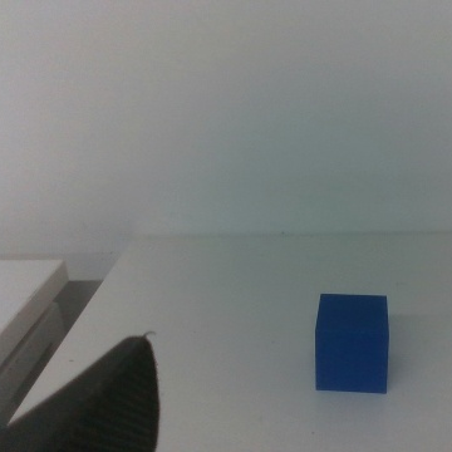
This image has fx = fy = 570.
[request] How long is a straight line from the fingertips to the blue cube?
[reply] 285 mm
